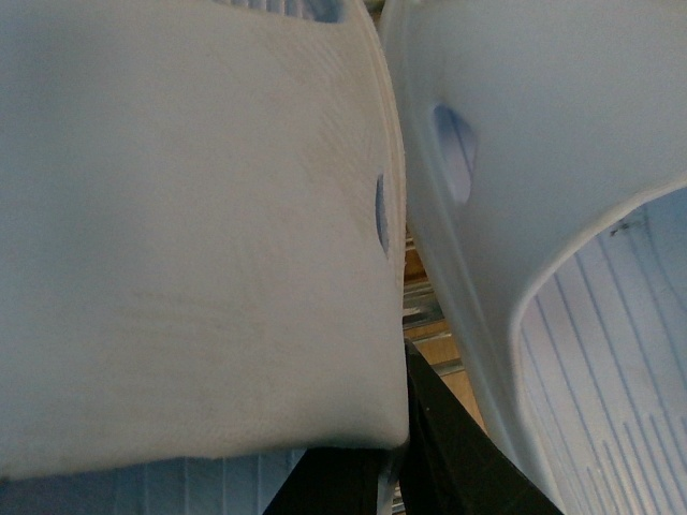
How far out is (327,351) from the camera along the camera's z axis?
63 mm

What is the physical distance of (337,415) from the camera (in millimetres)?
63

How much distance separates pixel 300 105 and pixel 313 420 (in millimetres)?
48

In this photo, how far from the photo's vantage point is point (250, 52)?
67 millimetres

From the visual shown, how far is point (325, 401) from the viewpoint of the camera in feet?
0.204

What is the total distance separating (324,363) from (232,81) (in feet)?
0.147

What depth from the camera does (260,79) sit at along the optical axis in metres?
0.066

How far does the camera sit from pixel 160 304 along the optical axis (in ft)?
0.198

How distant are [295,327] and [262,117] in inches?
1.26

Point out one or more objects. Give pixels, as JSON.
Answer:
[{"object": "held slipper", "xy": [194, 237]}]

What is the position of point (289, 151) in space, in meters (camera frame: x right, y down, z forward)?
(-0.008, -0.017, 0.065)

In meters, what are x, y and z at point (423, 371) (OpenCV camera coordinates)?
(0.014, 0.019, 0.076)

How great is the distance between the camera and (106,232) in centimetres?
6.2

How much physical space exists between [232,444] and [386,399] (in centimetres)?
2.6

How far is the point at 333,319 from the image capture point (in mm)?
64
